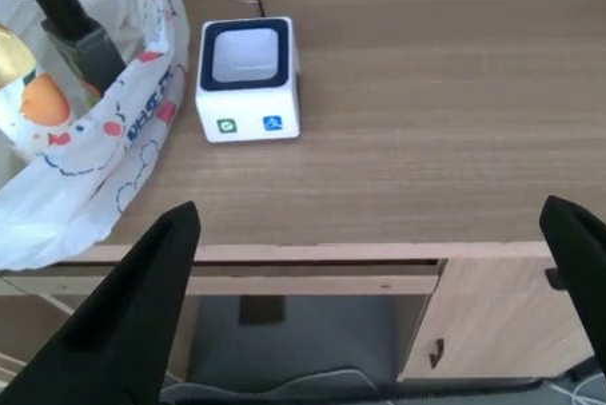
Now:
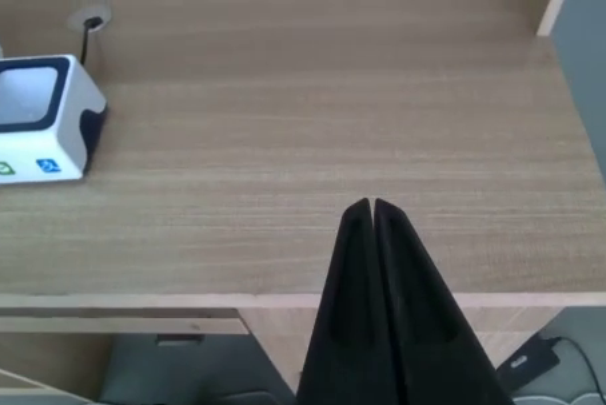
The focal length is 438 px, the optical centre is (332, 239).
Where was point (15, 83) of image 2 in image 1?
[233, 44]
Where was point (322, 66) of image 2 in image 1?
[497, 35]
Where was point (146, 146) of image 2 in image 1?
[348, 108]
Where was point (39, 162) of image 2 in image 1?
[265, 119]
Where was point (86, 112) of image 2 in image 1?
[296, 74]
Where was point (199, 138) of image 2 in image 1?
[399, 100]
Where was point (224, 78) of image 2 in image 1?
[405, 45]
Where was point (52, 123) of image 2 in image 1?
[286, 80]
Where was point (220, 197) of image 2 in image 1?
[438, 154]
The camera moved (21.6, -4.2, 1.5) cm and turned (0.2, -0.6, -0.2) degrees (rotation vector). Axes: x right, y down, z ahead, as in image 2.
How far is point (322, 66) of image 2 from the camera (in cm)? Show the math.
In image 1: (497, 35)
Lens distortion: small
Corrected for the turn = (497, 35) rotated by (-0.2, 0.6, 0.2) degrees = (503, 37)
Shift in x = 503 − 322 = 181 px
Pixels from centre = 503 − 332 = 171 px
Depth = (focal length × move right − pixels from centre × move ahead) ÷ shift = (438 × 21.6 − 171 × 1.5) ÷ 181 = (9460.8 − 256.5) ÷ 181 = 9204.3 ÷ 181 = 50.9 cm
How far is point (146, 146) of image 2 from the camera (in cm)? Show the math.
In image 1: (348, 108)
Lens distortion: small
Corrected for the turn = (348, 108) rotated by (-0.2, 0.6, 0.2) degrees = (353, 110)
Shift in x = 353 − 146 = 207 px
Pixels from centre = 353 − 332 = 21 px
Depth = (focal length × move right − pixels from centre × move ahead) ÷ shift = (438 × 21.6 − 21 × 1.5) ÷ 207 = (9460.8 − 31.5) ÷ 207 = 9429.3 ÷ 207 = 45.6 cm
